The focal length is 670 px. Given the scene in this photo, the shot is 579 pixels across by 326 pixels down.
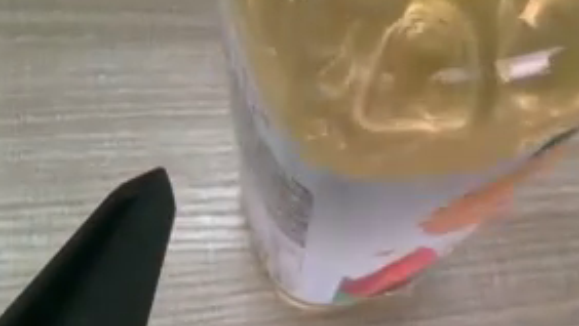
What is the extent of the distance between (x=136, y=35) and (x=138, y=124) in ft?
0.11

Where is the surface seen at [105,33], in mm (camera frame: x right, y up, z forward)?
(-61, 43, 243)

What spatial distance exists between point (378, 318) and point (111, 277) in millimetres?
129

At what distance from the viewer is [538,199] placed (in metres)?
0.23

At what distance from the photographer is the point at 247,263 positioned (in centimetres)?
21.4

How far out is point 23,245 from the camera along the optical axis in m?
0.21

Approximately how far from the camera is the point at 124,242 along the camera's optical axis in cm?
10.3

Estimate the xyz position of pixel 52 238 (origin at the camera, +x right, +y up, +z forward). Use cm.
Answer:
(-7.1, -2.4, 21.5)

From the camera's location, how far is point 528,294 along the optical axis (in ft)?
0.70

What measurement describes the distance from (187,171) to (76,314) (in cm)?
13.8

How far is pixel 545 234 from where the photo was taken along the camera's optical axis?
0.731 feet

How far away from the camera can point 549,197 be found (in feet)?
0.75

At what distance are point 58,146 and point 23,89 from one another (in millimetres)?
24

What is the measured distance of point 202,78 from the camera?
23.8cm
